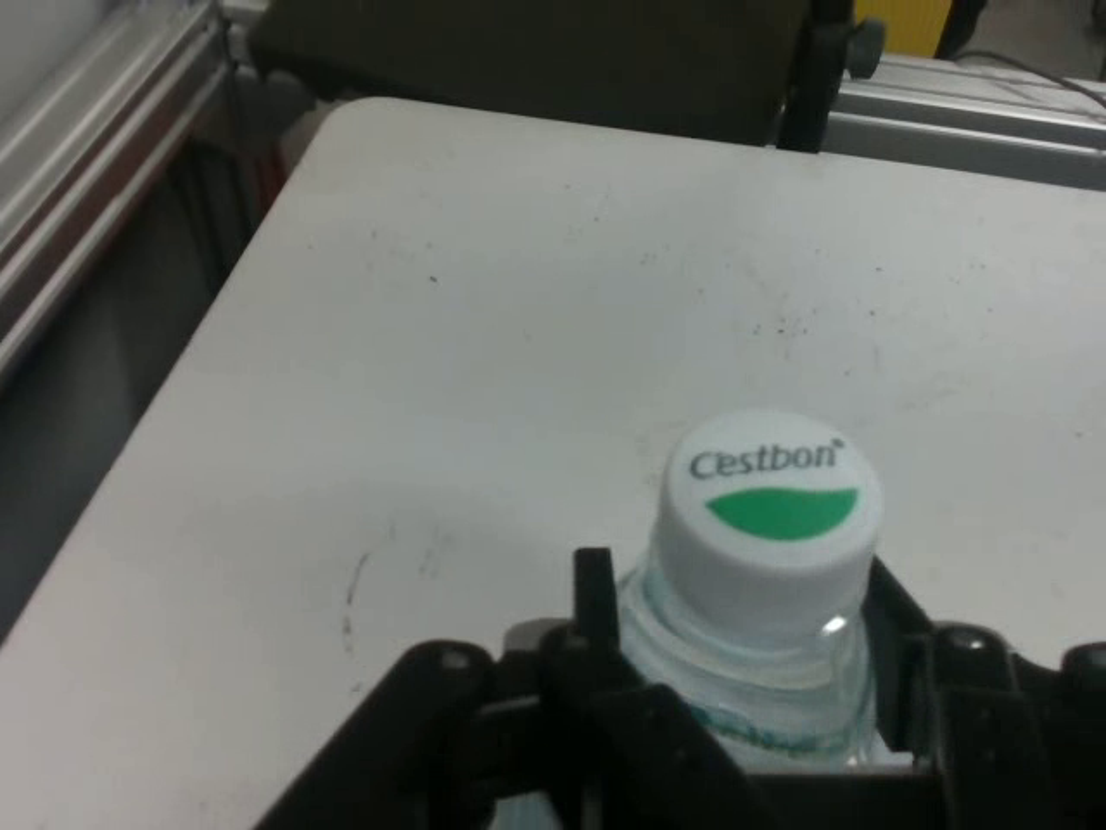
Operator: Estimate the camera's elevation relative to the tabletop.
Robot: The camera is at 12.2 inches.
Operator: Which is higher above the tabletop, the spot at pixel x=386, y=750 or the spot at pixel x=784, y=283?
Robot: The spot at pixel x=386, y=750 is higher.
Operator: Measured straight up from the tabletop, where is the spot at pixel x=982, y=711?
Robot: Its height is 8.1 inches.
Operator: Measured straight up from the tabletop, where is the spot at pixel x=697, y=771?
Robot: Its height is 8.3 inches.
